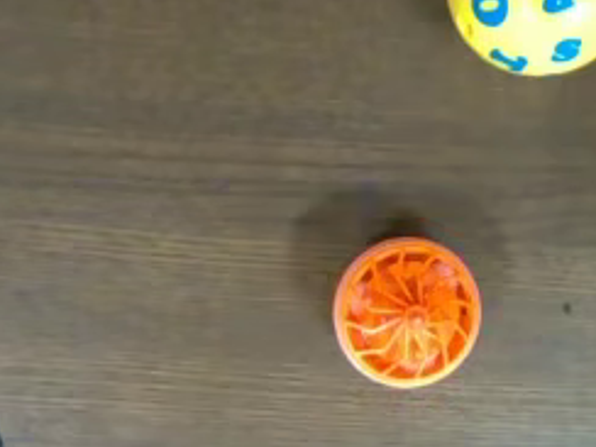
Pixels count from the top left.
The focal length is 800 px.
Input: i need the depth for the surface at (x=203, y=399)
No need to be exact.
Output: about 12 inches
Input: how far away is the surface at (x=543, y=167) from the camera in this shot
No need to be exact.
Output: about 12 inches
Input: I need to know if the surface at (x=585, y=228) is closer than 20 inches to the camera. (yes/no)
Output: yes
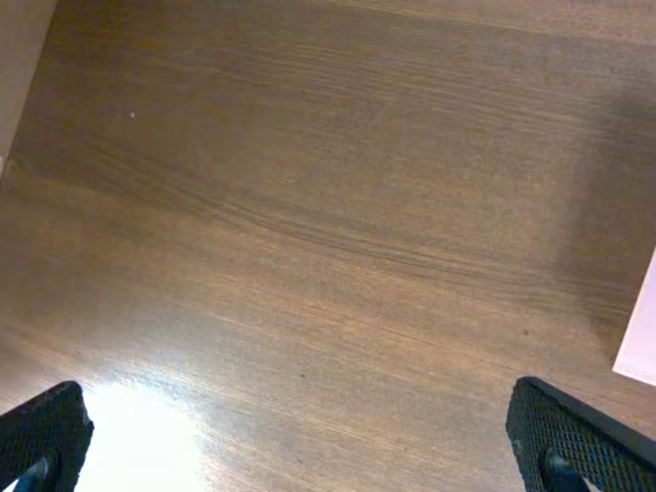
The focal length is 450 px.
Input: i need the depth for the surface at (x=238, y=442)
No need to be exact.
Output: about 18 inches
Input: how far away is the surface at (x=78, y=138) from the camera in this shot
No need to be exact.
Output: about 21 inches
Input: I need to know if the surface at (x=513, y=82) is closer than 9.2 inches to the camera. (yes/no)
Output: no
